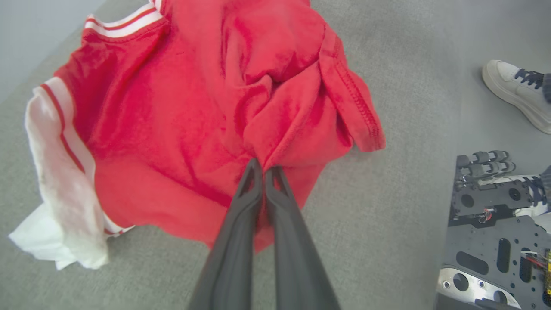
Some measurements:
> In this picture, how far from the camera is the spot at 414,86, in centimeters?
22.6 cm
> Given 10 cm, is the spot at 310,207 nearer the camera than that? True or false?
False
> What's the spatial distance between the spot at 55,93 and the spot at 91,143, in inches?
1.7 in
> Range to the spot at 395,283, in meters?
0.159 m
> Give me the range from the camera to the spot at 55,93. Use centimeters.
14.5 cm
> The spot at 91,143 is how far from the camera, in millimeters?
166 mm
